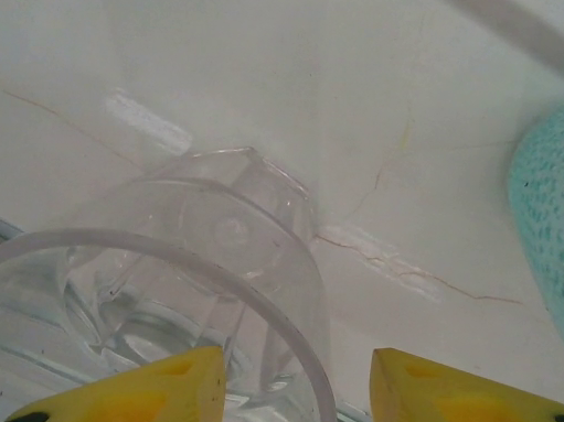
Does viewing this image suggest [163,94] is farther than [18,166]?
No

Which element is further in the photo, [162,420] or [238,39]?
[238,39]

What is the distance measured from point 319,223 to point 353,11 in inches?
2.88

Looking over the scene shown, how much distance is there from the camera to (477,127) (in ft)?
0.464

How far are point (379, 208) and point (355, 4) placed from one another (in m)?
0.069

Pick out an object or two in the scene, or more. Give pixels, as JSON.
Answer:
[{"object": "clear cup", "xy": [139, 313]}]

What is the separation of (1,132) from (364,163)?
138mm

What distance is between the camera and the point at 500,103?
0.137 metres

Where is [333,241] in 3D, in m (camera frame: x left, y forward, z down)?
(-0.020, 0.165, 0.012)

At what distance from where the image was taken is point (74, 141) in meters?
0.164

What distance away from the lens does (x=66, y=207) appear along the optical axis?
0.176 meters

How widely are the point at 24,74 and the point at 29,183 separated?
4.3cm

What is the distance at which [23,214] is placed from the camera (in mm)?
181

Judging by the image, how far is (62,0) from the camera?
144 millimetres

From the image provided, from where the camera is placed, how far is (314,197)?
15.9cm

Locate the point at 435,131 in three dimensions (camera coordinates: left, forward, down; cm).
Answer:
(-5.1, 14.4, -2.7)

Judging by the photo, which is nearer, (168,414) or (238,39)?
(168,414)

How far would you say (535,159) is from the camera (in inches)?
4.74
